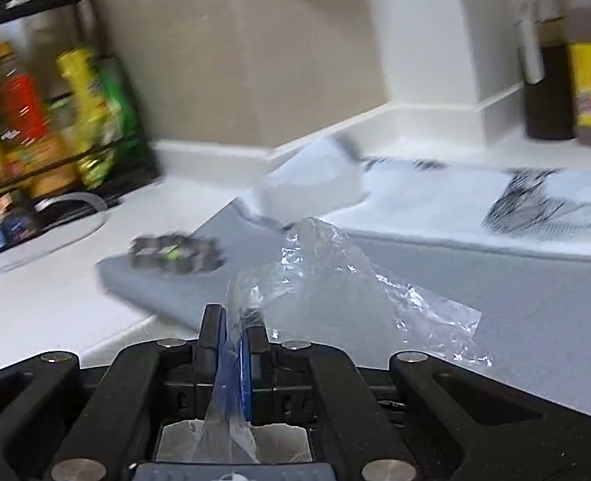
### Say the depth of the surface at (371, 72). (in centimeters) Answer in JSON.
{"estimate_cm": 70.6}

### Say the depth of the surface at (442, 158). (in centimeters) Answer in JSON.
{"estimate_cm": 65.3}

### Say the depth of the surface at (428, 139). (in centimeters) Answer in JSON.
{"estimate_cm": 70.1}

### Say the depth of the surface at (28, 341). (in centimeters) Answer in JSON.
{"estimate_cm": 42.7}

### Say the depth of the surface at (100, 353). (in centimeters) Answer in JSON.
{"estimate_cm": 39.9}

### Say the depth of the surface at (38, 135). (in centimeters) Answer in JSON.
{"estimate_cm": 71.3}

